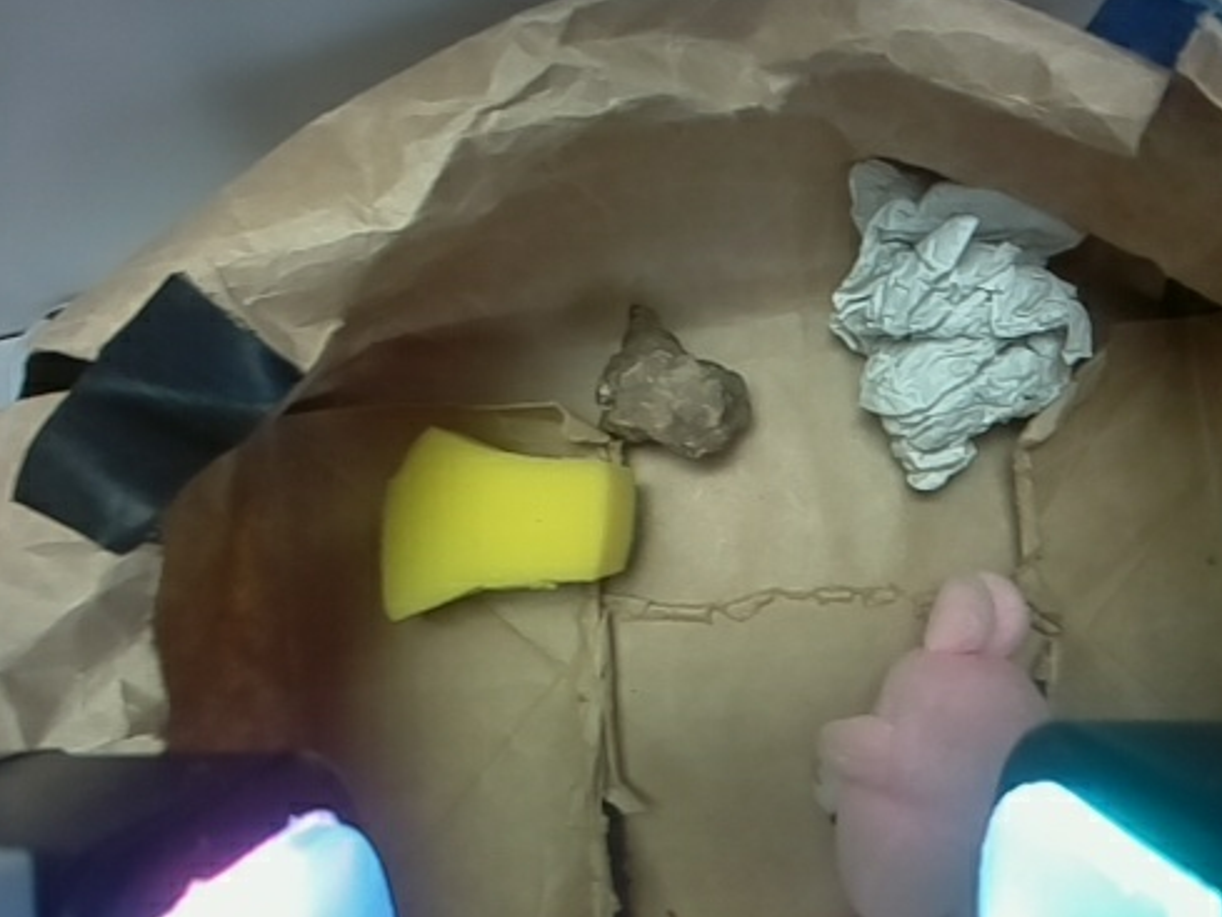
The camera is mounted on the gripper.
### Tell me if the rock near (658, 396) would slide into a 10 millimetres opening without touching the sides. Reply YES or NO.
NO.

